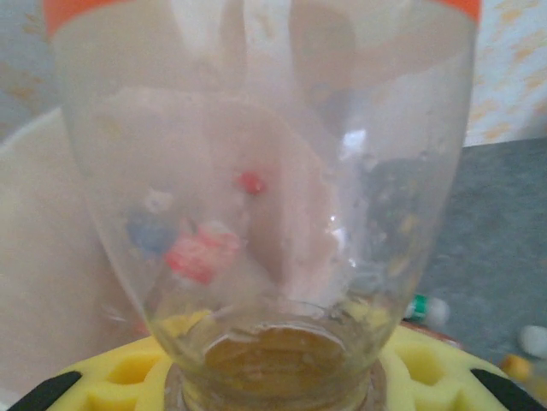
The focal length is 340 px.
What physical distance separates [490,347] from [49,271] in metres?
0.562

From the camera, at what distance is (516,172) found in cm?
66.1

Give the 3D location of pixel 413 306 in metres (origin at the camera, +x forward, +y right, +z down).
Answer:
(0.458, 0.197, 0.138)

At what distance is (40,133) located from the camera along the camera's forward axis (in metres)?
0.264

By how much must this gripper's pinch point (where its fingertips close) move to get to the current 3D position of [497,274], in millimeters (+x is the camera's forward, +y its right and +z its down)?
(447, 368, 76)

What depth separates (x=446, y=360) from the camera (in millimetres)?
64

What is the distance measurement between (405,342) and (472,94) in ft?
2.057

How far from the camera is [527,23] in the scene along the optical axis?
1.542 feet

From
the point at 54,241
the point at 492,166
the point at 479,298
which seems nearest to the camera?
the point at 54,241

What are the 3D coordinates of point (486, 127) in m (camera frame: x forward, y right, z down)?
(0.654, 0.427, -0.155)

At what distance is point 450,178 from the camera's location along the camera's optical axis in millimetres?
623

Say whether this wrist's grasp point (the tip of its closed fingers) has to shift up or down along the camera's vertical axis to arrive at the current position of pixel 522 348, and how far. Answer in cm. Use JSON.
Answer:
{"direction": "down", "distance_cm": 16.7}

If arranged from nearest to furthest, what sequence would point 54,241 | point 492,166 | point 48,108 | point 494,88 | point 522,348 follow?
1. point 54,241
2. point 48,108
3. point 522,348
4. point 494,88
5. point 492,166

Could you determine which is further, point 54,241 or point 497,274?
point 497,274

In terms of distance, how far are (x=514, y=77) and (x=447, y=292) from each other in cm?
37.4

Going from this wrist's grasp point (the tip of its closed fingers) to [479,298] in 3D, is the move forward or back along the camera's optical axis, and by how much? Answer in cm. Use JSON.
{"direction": "forward", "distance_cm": 42.4}

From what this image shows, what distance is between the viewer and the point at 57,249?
1.002 ft

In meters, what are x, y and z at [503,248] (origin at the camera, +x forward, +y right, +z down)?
(0.567, 0.399, 0.072)

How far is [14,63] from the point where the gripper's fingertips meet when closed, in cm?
45.3

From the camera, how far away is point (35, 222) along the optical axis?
280mm

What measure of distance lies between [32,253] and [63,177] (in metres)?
0.069

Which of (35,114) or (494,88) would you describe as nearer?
(35,114)

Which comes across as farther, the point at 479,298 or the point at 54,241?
the point at 479,298

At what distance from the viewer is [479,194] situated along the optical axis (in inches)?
24.62

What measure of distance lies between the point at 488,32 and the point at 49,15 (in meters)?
0.552

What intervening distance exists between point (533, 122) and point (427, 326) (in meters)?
0.507

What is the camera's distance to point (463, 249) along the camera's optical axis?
0.561 metres
